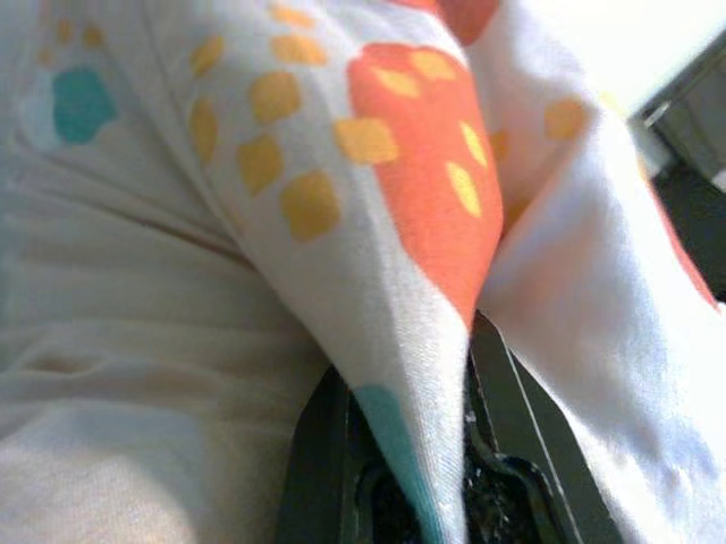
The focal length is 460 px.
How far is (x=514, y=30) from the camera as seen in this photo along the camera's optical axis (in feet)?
0.365

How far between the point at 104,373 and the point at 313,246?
1.93 inches

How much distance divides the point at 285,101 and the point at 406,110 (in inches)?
0.73

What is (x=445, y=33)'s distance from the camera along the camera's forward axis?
0.325ft

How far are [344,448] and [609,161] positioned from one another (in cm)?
7.6

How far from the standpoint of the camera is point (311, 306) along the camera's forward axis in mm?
67

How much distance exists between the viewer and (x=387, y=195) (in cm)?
6.3

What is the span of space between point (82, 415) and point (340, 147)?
0.202 ft

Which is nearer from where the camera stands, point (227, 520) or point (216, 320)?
point (227, 520)

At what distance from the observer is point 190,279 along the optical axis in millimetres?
96

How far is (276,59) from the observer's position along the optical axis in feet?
0.234

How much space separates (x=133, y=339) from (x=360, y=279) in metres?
0.055

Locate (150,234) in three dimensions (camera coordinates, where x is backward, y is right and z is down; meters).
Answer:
(-0.102, -0.051, -0.009)

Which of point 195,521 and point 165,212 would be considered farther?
point 165,212

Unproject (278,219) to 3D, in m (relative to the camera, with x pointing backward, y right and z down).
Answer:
(-0.070, -0.015, -0.008)

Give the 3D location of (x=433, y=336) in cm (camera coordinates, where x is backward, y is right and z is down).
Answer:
(-6.1, 0.8, 0.8)

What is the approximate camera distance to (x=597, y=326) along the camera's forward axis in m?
0.085

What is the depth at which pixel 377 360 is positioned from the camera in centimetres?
6.6

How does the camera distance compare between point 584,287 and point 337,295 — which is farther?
point 584,287

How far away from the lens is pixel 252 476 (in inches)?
2.86

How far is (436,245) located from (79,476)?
61 millimetres
